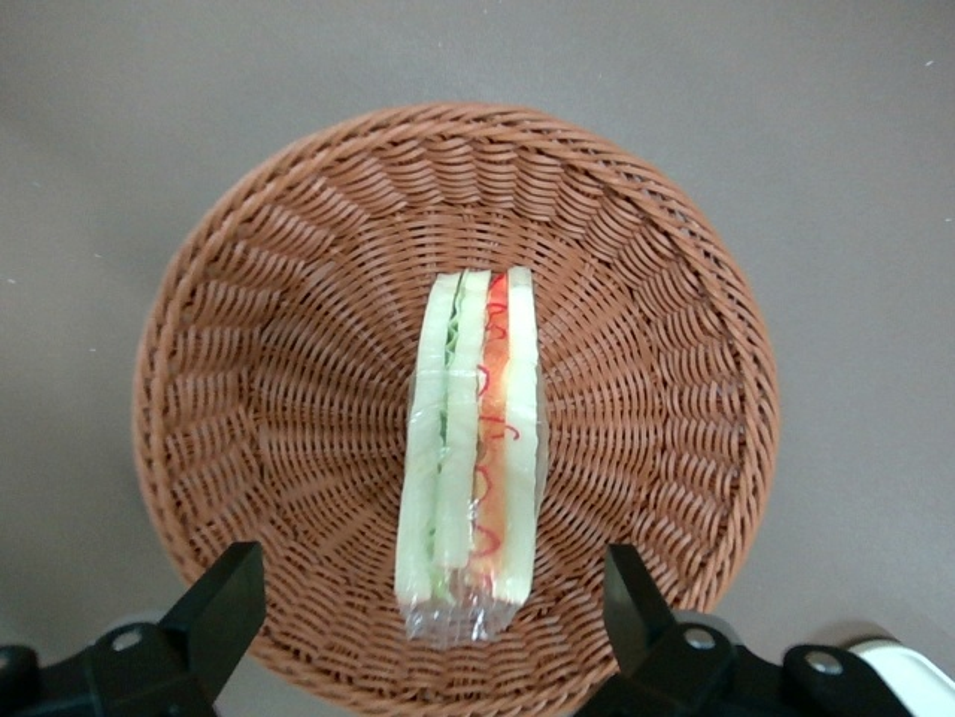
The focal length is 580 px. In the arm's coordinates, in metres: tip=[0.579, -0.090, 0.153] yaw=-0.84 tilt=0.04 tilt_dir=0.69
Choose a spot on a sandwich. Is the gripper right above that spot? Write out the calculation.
Sandwich: at (475, 448)
Where the gripper would land: (446, 500)
Offset right in the picture ≈ 0.011 m
Offset up in the picture ≈ 0.015 m
Picture right, in the arm's axes = (cos(yaw), sin(yaw)) = (cos(-0.84), sin(-0.84)) = (0.667, -0.745)
Picture up, in the arm's axes = (-sin(yaw), cos(yaw)) = (0.745, 0.667)
Move = offset right * picture right + offset up * picture up = 0.011 * (0.667, -0.745) + 0.015 * (0.745, 0.667) = (0.019, 0.002) m
New position = tip + move = (0.579, -0.090) + (0.019, 0.002) = (0.598, -0.088) m
Distance to move = sqrt(0.019^2 + 0.002^2) = 0.019 m
Lined up (within 0.02 m)? 0.019 < 0.02, so yes
